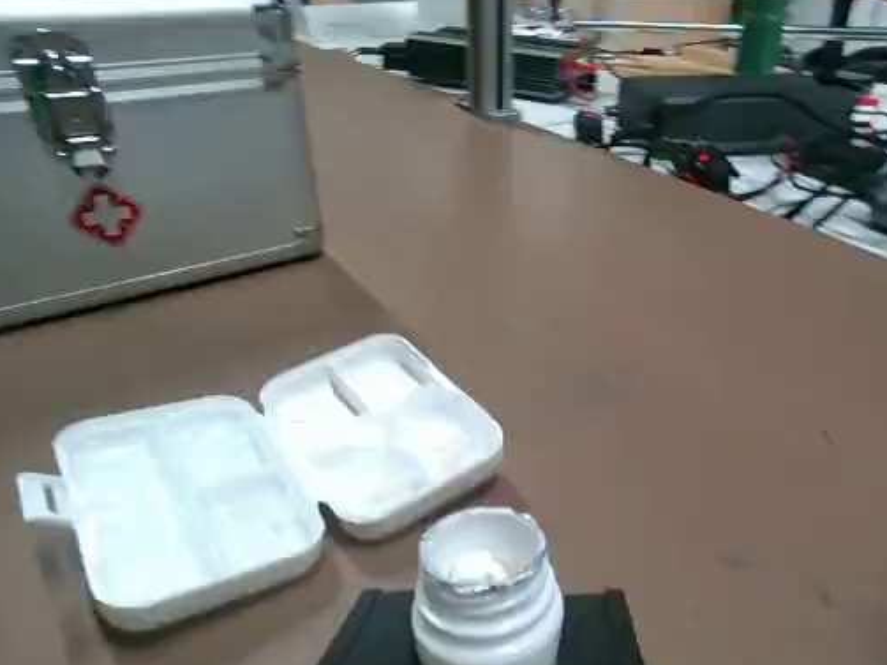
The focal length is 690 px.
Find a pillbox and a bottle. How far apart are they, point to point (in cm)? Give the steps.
Pillbox: at (258, 482), depth ≈ 26.9 cm
Bottle: at (480, 660), depth ≈ 11.6 cm
Offset across the image ≈ 10.1 cm
Depth offset = 26.9 - 11.6 = 15.3 cm
Straight-line distance = √(offset across the image² + depth offset²) = √(10.1² + 15.3²) = 18.3 cm
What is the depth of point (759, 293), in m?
0.45
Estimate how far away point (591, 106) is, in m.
0.88
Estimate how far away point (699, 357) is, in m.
0.38
